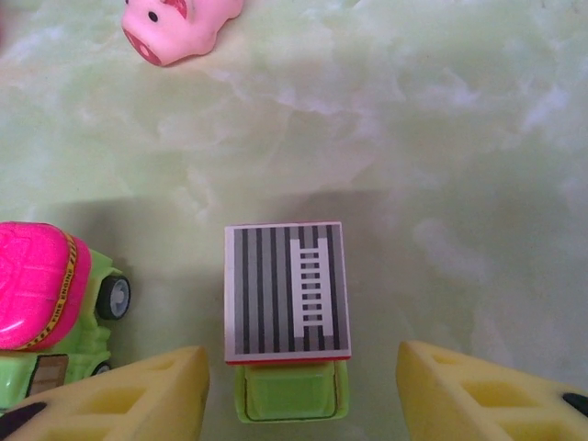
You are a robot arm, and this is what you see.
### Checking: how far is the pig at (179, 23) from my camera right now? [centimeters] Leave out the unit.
11.3

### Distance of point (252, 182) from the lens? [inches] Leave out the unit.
4.7

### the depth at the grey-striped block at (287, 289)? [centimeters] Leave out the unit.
7.5

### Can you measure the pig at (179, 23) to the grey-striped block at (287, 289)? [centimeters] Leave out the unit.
9.3

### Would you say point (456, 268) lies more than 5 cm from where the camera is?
yes

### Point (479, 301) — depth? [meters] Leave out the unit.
0.109

